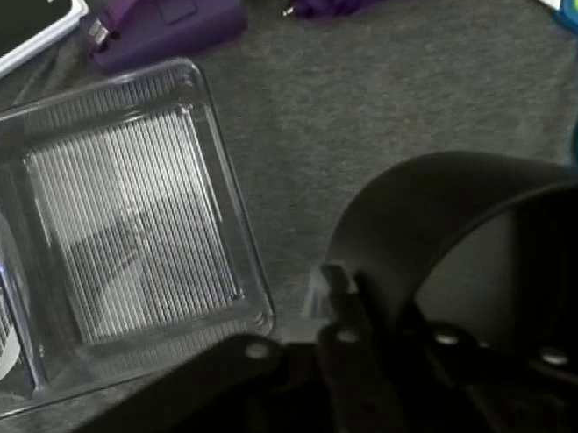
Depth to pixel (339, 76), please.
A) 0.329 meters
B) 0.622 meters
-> A) 0.329 meters
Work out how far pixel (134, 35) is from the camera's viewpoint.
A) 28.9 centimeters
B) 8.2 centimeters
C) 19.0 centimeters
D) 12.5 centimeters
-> A) 28.9 centimeters
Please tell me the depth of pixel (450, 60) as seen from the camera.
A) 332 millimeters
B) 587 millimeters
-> A) 332 millimeters
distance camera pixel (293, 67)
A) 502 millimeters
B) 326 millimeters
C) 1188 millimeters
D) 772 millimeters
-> B) 326 millimeters
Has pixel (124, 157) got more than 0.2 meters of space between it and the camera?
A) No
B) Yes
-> B) Yes
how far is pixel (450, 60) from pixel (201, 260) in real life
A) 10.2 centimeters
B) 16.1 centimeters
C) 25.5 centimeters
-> B) 16.1 centimeters
